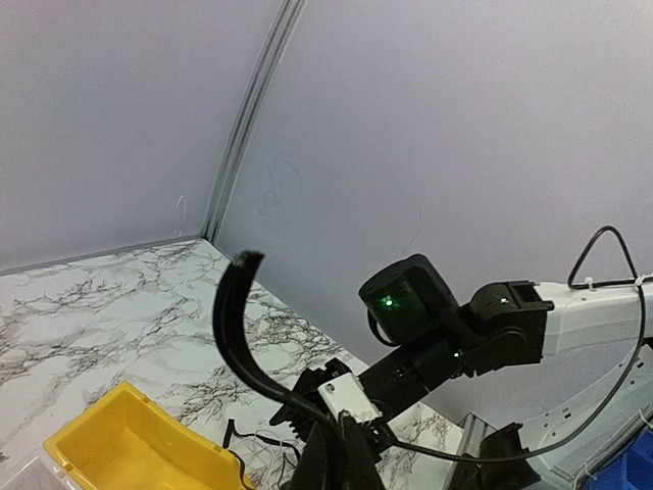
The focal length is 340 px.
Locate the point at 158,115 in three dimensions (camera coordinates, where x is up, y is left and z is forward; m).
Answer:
(0.253, 0.324, 0.551)

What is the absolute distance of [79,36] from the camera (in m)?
0.345

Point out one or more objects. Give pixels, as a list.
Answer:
- black cable (233, 337)

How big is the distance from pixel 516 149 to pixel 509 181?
0.054 metres

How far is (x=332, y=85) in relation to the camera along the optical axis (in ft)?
2.048

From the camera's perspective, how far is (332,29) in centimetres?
60.2

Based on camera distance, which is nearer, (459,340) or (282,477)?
(459,340)

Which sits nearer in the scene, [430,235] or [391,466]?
[391,466]

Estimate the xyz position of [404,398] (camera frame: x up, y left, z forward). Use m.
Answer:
(-0.136, -0.067, 0.296)

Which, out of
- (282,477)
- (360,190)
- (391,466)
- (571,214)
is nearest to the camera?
(282,477)

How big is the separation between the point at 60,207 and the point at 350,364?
59.4 cm

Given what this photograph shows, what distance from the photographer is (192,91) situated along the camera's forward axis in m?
0.582

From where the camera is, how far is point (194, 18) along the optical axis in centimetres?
48.8

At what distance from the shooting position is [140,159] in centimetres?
57.0

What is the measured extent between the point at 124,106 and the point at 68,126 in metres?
0.107

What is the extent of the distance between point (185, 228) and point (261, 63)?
0.417 metres

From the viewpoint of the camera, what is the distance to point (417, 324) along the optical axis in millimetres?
290

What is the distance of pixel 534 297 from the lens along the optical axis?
277 millimetres
